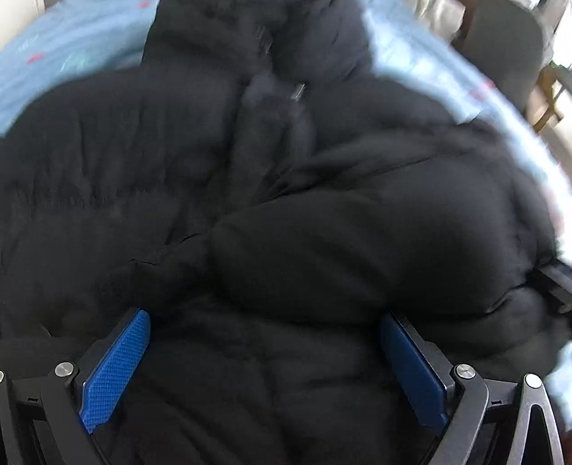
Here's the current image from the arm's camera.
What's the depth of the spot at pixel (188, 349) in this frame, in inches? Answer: approximately 4 in
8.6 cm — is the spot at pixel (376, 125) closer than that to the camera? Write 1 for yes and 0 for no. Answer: 0
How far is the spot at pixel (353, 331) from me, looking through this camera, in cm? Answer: approximately 11 cm
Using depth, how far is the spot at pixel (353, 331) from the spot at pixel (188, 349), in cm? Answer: approximately 7 cm
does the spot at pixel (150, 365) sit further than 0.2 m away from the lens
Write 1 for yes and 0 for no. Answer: 0
